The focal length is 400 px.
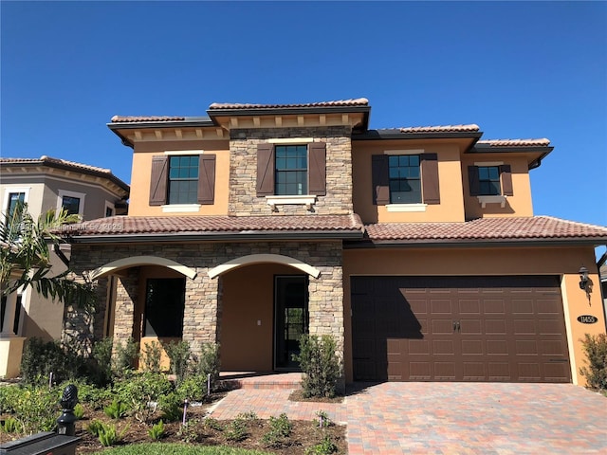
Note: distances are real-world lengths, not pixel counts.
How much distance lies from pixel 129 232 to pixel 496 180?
11854mm

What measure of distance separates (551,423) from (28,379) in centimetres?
1119

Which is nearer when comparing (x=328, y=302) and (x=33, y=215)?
(x=328, y=302)

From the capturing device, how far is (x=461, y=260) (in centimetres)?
1127

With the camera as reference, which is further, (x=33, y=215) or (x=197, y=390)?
(x=33, y=215)

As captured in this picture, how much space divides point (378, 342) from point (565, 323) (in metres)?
4.99

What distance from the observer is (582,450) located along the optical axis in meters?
6.11

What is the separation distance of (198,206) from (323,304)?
5668 millimetres

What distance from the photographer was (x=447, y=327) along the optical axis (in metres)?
11.0

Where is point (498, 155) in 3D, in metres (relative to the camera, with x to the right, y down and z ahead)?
(6.70, -2.46, 13.84)

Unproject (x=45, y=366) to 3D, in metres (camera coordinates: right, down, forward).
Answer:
(-6.13, 3.31, 9.59)

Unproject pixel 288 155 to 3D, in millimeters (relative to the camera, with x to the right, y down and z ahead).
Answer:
(-470, -2288, 12867)

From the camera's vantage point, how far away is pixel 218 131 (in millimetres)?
13328

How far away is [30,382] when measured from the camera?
948 centimetres

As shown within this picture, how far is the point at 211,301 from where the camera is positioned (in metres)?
10.4

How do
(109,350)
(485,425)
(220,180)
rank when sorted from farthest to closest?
(220,180) → (109,350) → (485,425)

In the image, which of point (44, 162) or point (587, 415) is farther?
point (44, 162)

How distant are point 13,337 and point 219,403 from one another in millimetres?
8592

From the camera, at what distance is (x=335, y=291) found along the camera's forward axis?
400 inches

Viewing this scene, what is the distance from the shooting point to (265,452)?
5.73 m

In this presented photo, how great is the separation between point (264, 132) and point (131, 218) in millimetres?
5094

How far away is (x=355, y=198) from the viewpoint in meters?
13.0

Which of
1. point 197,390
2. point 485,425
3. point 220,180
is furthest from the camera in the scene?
point 220,180
